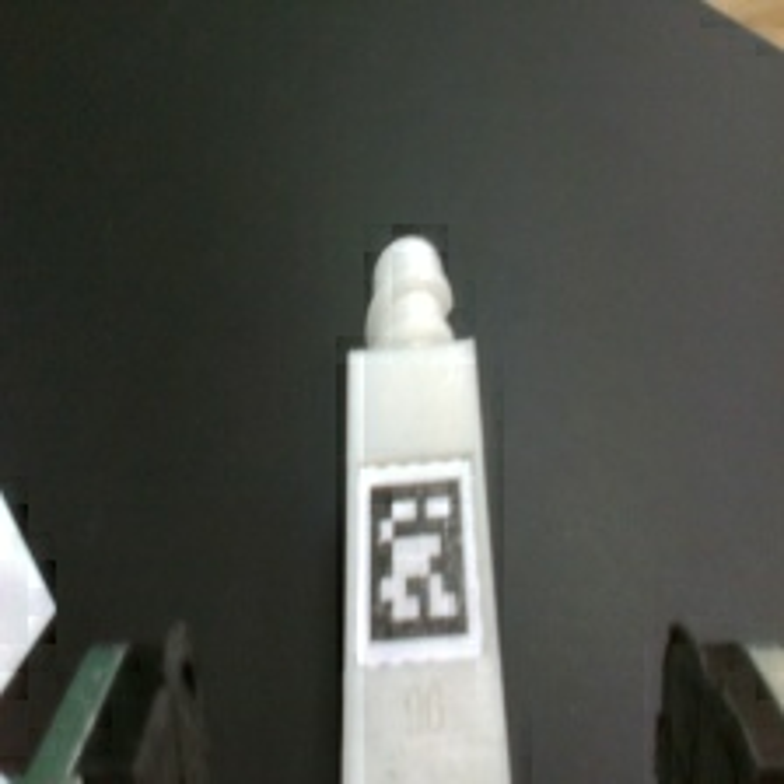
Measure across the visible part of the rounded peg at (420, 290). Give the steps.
True size ≈ 2.1 cm
Endpoints: (372, 290), (449, 290)
Size in pixels = 449 - 372 = 77 px
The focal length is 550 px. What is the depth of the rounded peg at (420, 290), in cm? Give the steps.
Depth = focal length × true size / size in pixels = 550 × 2.1 / 77 = 15.0 cm
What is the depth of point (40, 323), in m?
0.182
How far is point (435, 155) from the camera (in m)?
0.198
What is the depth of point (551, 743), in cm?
13.1
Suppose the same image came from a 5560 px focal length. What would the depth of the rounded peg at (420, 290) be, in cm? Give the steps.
Depth = focal length × true size / size in pixels = 5560 × 2.1 / 77 = 151.6 cm
